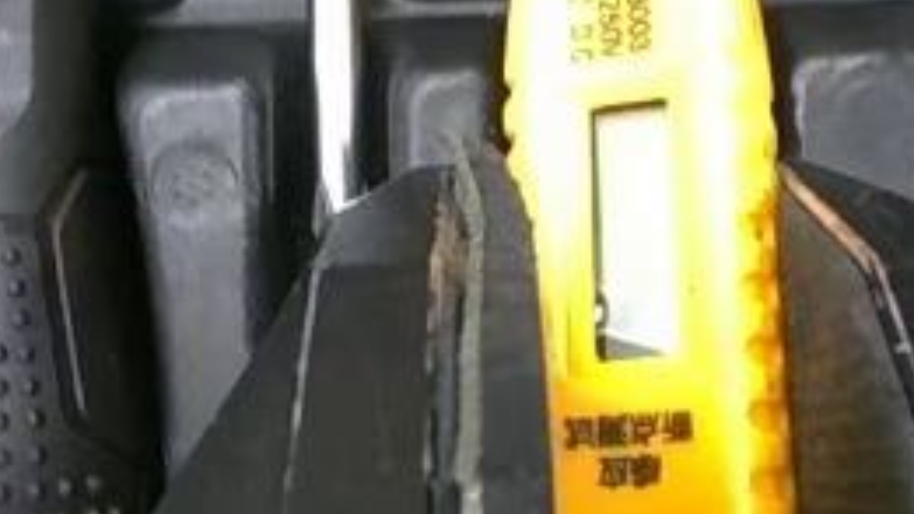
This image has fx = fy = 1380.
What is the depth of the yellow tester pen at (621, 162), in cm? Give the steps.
Actual size ≈ 1.9 cm
Edge pixels: (513, 170), (775, 151)
Apparent size = √((775 - 513)² + (170 - 151)²) = 263 px
Distance = focal length × actual size / apparent size = 1380 × 1.9 / 263 = 10.0 cm
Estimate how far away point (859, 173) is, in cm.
11.1
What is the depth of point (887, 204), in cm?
8.7
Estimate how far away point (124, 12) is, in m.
0.12
